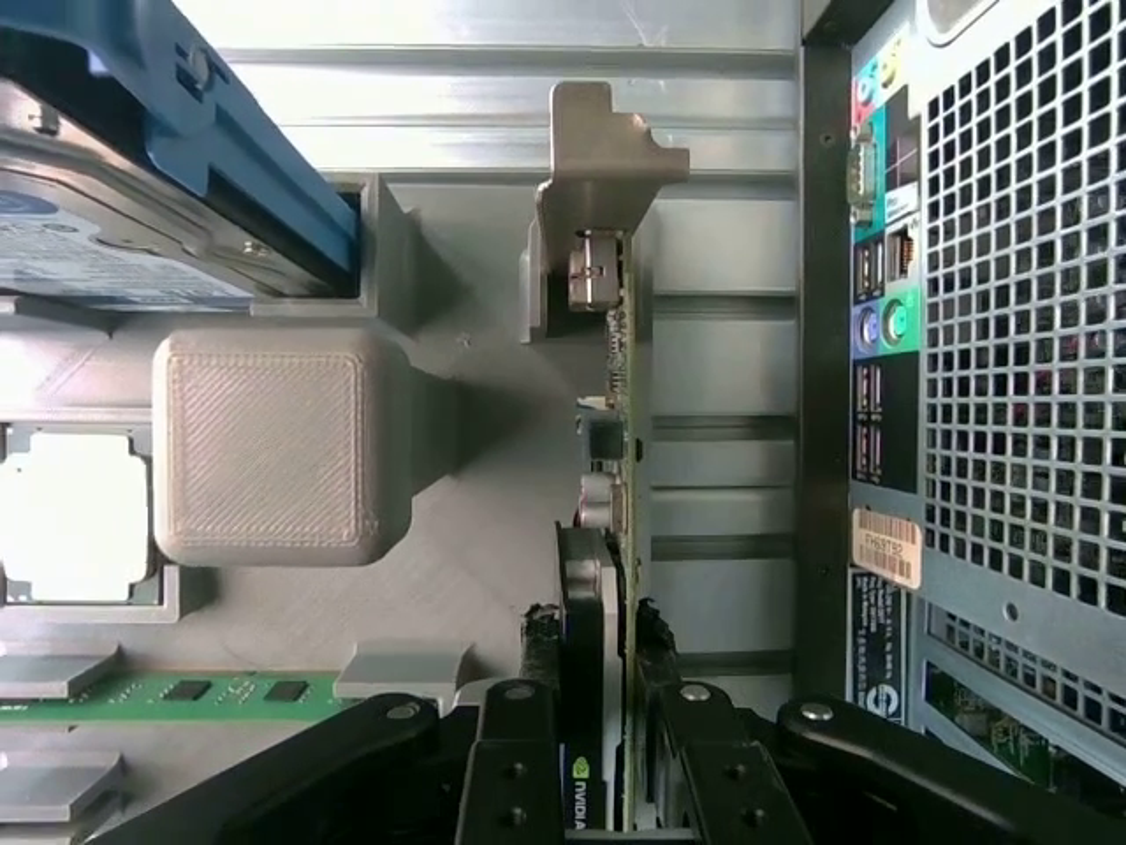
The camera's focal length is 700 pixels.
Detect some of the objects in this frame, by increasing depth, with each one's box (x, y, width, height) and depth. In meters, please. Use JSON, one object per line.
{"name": "gray plastic block", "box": [153, 322, 260, 245], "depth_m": 0.081}
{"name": "hard drive", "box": [0, 0, 359, 312], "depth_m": 0.093}
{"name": "gray plastic block", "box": [0, 296, 114, 40], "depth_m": 0.196}
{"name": "green RAM stick", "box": [0, 672, 348, 55], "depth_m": 0.203}
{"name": "gray plastic block", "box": [0, 643, 118, 58], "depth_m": 0.203}
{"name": "gray plastic block", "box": [0, 752, 123, 72], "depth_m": 0.206}
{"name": "gray plastic block", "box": [334, 641, 136, 74], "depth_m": 0.207}

